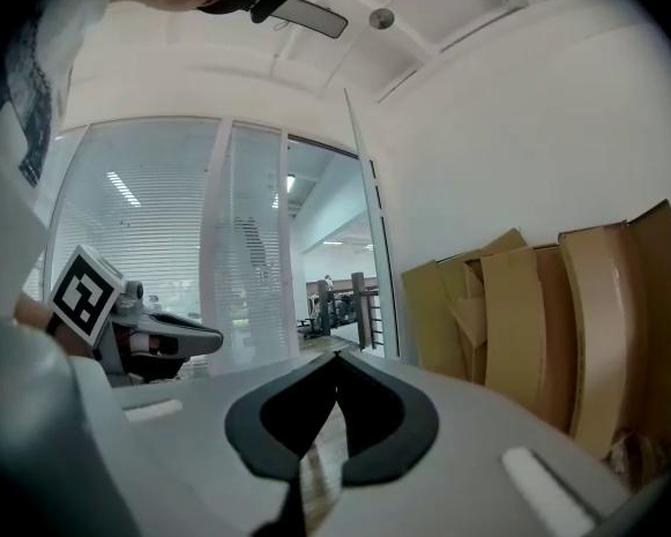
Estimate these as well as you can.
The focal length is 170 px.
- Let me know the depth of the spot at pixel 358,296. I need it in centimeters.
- 244.4 cm
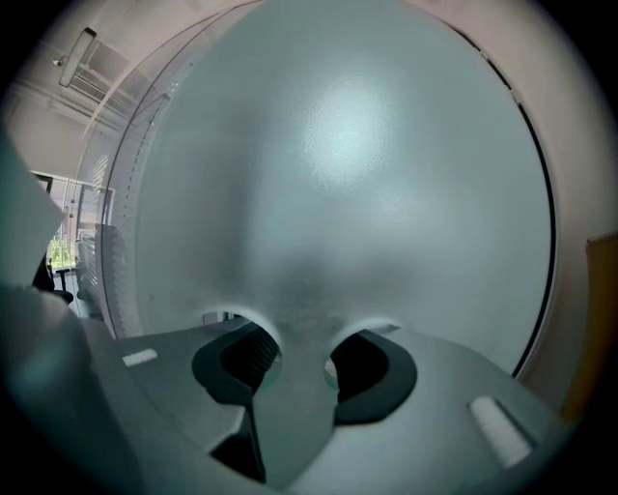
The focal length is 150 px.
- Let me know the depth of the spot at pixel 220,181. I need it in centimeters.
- 12.9 cm
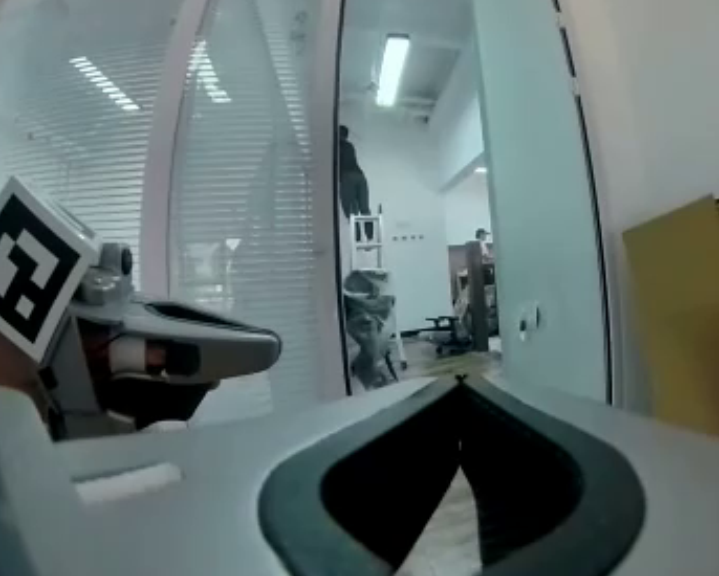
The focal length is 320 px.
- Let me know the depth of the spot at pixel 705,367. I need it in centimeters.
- 46.3 cm
